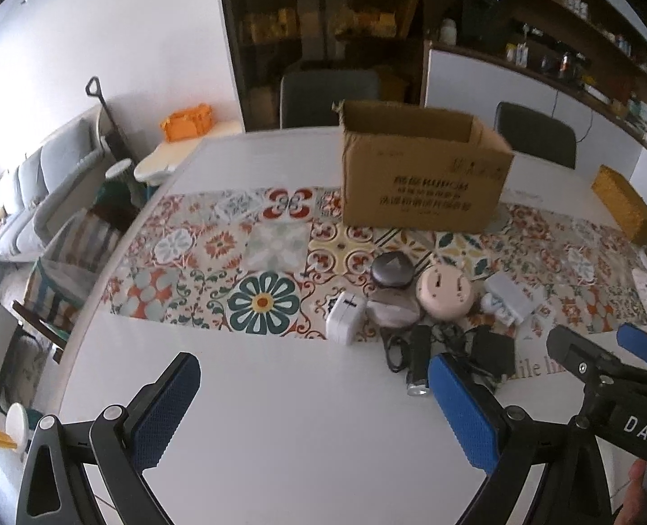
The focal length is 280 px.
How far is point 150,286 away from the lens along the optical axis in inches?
13.64

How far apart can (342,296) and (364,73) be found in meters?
0.912

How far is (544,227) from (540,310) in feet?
0.705

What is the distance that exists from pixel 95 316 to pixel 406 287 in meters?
0.453

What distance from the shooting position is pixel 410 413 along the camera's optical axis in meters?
0.231

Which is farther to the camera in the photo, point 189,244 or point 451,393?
point 189,244

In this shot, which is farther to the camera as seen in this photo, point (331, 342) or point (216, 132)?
point (216, 132)

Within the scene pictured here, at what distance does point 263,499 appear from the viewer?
179mm

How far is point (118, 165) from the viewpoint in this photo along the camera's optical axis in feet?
3.965

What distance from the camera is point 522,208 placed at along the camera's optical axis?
43.8 cm

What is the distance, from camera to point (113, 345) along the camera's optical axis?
0.282 metres

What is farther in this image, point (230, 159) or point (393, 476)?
point (230, 159)

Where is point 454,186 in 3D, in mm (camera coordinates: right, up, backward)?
(172, 101, -326)

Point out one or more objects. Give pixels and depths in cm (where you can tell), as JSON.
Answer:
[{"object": "patterned runner", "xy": [227, 258], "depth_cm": 37.5}, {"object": "box", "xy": [421, 182], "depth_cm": 32.9}, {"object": "sofa", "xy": [24, 205]}]

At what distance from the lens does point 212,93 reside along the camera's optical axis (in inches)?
53.06

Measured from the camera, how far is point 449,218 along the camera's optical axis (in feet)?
1.209

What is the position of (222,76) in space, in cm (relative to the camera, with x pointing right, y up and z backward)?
(-57.9, 110.4, -127.2)

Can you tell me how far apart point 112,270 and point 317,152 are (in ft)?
1.558
